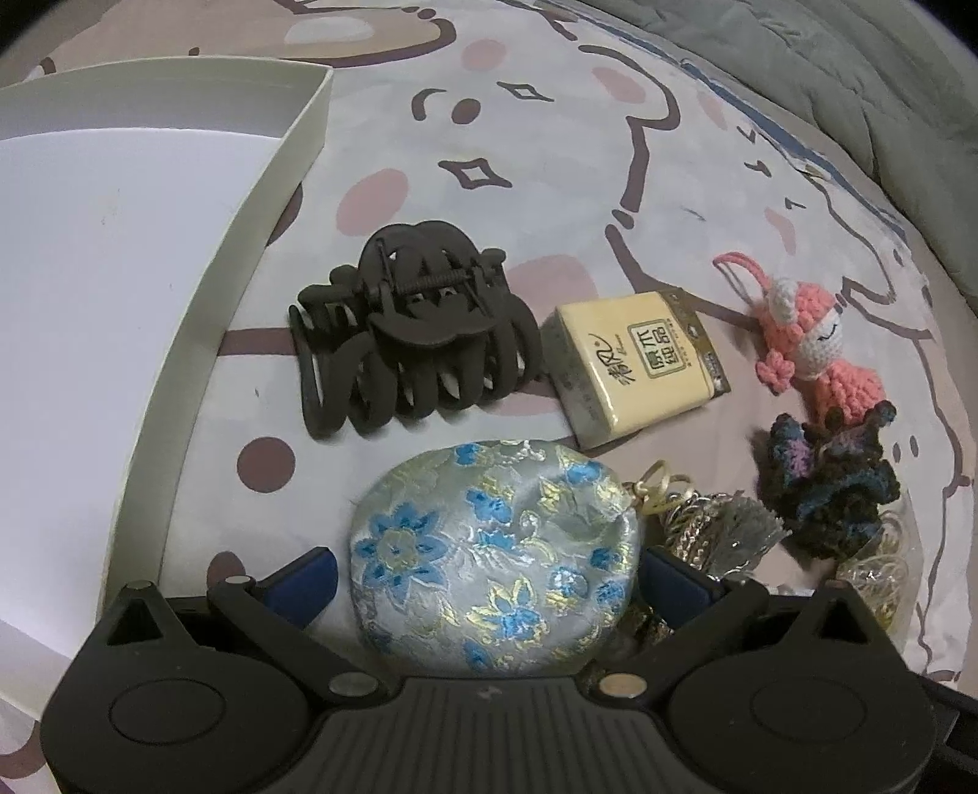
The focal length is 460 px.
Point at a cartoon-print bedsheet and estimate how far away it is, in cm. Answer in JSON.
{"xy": [592, 156], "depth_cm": 22.5}
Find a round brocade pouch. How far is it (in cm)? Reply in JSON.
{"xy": [494, 558], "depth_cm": 12.3}
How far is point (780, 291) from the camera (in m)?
0.187
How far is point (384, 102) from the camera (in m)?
0.199
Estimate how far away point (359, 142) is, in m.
0.190
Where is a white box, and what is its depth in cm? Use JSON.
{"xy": [147, 180], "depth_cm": 15.0}
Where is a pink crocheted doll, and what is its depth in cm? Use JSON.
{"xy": [799, 318], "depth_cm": 20.3}
